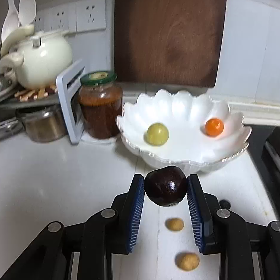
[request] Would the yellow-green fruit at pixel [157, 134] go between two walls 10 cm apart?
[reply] Yes
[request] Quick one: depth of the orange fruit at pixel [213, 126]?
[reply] 41.0 cm
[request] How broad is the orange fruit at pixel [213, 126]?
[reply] 4.5 cm
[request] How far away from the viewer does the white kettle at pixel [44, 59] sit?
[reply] 30.2 cm
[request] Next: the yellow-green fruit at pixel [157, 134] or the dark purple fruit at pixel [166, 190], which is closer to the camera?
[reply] The dark purple fruit
